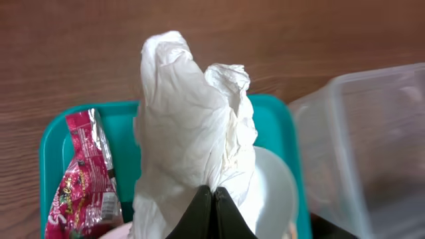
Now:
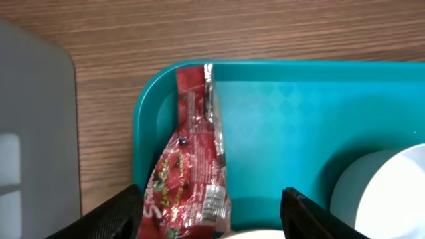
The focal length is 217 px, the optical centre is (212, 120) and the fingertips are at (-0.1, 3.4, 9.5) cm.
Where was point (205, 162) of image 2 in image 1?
[101, 177]
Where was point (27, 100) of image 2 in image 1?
out of view
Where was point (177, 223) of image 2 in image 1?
[80, 224]
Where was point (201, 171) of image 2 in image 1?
[99, 183]
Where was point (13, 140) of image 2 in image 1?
out of view
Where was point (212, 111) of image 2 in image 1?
[99, 140]
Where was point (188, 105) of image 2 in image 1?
[80, 138]
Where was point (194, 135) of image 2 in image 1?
[89, 158]
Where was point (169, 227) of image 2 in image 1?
[73, 229]
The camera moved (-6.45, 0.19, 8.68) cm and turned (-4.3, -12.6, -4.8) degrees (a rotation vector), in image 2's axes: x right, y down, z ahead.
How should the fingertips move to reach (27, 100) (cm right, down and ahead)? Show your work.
Same point in image 1: out of view, so can't triangulate
Estimated depth ~ 13.0 cm
Right of the camera ~ -11.3 cm
Down from the camera ~ -1.2 cm
Offset = (right, down, depth) - fingertips = (-11.3, -1.2, 13.0) - (-0.1, 3.4, 9.5) = (-11.2, -4.6, 3.5) cm
Between the fingers? no
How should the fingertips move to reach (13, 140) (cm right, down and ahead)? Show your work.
Same point in image 1: out of view, so can't triangulate
Estimated depth ~ 11.8 cm
Right of the camera ~ -11.0 cm
Down from the camera ~ 1.1 cm
Offset = (right, down, depth) - fingertips = (-11.0, 1.1, 11.8) - (-0.1, 3.4, 9.5) = (-10.9, -2.3, 2.3) cm
Between the fingers? no
